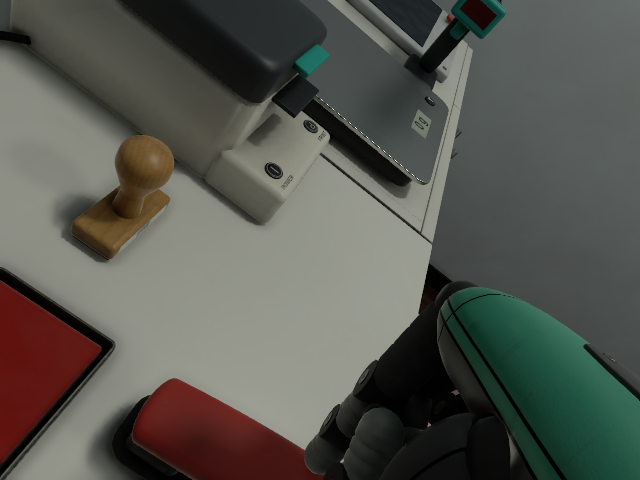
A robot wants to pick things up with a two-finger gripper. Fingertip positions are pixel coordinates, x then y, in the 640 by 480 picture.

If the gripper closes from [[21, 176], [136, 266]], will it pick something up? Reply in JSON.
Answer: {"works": false, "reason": "misses"}

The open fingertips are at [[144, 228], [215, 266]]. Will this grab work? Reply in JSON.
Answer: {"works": false, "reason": "misses"}

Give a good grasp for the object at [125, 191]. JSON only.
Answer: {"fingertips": [[102, 152], [176, 206]]}

